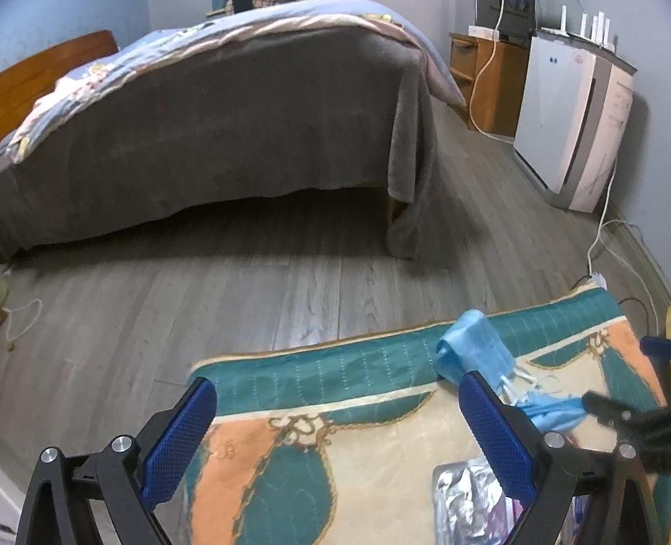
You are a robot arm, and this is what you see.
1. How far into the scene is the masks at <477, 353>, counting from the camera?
21.8 centimeters.
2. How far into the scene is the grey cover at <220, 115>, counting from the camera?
53.1 centimeters.
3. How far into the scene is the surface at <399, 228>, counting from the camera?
65.5 centimeters.
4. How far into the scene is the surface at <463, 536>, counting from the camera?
14.4 centimeters.
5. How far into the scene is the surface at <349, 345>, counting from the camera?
27.1 centimeters.
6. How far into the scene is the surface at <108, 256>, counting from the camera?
76.4 centimeters.
